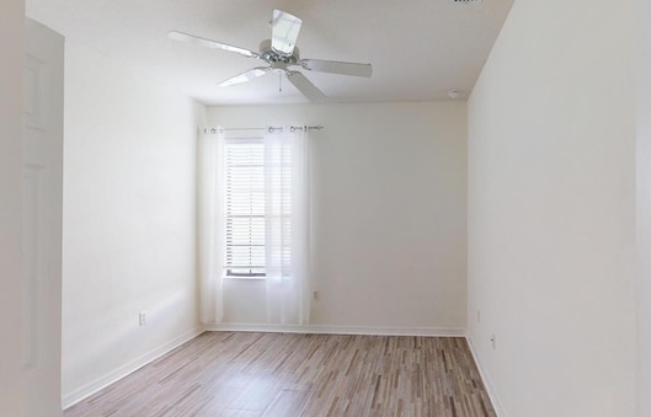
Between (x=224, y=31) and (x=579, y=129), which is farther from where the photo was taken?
(x=224, y=31)

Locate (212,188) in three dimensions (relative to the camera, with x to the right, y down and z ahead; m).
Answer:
(-1.31, -0.23, 4.96)

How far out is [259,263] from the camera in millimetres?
5038

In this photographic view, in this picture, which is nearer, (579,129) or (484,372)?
(579,129)

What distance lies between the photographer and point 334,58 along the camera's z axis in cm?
340

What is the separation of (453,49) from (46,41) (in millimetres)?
2704

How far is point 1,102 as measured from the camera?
795 mm

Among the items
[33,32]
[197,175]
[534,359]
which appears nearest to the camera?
[33,32]

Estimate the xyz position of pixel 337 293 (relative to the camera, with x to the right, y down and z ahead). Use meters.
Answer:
(0.15, 0.98, 4.92)

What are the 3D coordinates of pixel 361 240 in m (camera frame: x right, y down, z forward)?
(0.41, 0.37, 4.88)

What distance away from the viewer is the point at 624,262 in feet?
3.56

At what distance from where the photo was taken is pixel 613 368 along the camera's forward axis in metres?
1.15

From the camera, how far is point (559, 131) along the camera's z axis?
1656 millimetres

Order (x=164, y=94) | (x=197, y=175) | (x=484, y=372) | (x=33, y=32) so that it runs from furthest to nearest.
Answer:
(x=197, y=175) > (x=164, y=94) > (x=484, y=372) > (x=33, y=32)

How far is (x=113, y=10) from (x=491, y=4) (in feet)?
7.43

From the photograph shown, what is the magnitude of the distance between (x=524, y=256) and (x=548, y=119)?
2.43 ft

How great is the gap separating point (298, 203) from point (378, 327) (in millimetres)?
1683

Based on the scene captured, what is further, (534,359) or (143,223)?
(143,223)

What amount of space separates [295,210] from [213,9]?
2597 millimetres

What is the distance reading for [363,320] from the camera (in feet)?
15.9

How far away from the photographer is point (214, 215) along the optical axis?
16.2 ft

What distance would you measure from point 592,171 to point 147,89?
376 centimetres

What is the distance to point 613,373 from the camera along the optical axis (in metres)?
1.15
